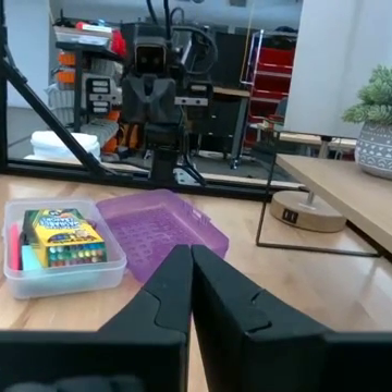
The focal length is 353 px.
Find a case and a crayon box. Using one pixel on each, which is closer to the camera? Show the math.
Case: at (65, 271), depth ≈ 37.0 cm
Crayon box: at (63, 236), depth ≈ 41.0 cm
Depths: 37.0 < 41.0
Closer: case
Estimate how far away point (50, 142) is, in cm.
204.6
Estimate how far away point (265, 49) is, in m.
4.002
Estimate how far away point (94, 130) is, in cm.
289.9
